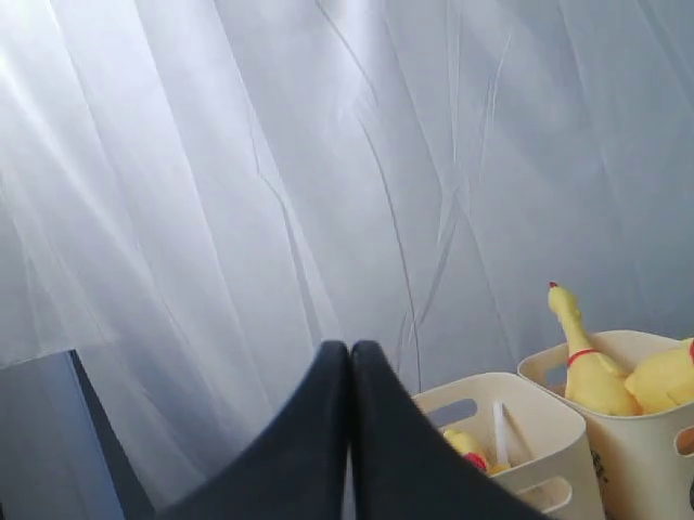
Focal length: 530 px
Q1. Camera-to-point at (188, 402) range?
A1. 35.5 inches

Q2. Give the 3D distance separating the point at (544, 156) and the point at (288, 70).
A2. 17.7 inches

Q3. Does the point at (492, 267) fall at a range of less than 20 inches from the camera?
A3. No

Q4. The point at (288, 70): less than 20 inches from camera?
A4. No

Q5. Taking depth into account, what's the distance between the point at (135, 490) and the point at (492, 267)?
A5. 29.4 inches

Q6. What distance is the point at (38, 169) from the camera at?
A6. 32.9 inches

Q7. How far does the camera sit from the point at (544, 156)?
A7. 35.7 inches

